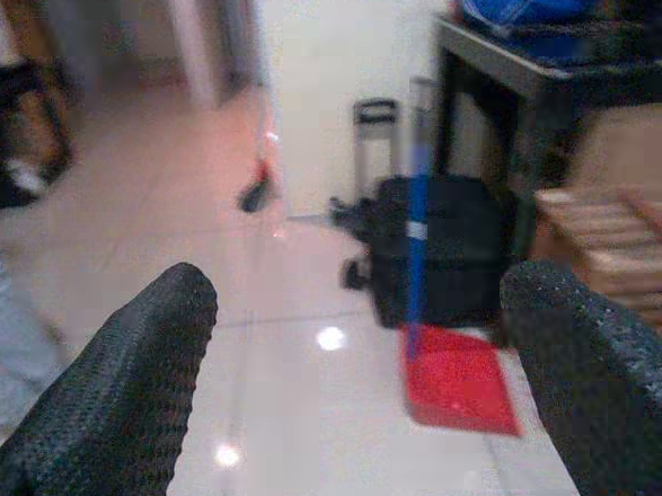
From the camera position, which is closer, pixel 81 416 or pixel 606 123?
pixel 81 416

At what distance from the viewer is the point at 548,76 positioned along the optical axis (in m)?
0.802

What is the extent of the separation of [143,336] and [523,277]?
0.224ft

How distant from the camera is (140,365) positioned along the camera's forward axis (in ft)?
0.215

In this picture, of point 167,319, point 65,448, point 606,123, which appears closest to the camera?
point 65,448

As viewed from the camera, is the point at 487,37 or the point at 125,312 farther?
the point at 487,37

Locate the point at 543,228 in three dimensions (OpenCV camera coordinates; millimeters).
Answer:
(406, -37, 888)

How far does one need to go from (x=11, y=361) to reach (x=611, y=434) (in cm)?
112.3

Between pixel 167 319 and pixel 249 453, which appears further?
pixel 249 453

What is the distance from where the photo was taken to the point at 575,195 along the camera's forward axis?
2.841 feet

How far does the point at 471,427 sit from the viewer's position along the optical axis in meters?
0.936

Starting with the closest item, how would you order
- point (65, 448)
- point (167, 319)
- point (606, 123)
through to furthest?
point (65, 448) < point (167, 319) < point (606, 123)

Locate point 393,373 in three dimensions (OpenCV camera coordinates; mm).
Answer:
(143, 291, 1060)

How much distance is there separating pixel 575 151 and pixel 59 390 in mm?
1000

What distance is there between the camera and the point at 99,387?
60 millimetres

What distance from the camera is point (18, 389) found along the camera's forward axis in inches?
36.19

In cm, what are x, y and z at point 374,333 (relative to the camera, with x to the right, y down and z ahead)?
(11.1, 21.7, 116.7)

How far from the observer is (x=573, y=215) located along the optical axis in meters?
0.826

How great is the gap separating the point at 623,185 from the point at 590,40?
298mm

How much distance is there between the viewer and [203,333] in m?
0.093

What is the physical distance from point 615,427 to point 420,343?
103.0 cm

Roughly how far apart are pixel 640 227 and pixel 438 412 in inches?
19.68

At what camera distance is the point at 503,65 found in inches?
36.30
